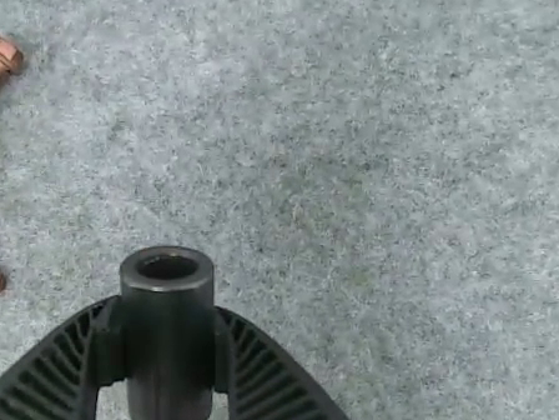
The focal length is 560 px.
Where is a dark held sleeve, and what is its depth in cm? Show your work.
Pixel: (167, 364)
Endpoints: (95, 341), (215, 341)
Apparent size = 215 - 95 = 120 px
Real size ≈ 2.6 cm
Distance = focal length × real size / apparent size = 560 × 2.6 / 120 = 12.1 cm
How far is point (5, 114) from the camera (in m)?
0.256
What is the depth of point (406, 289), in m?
0.227
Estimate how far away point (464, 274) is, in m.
0.226
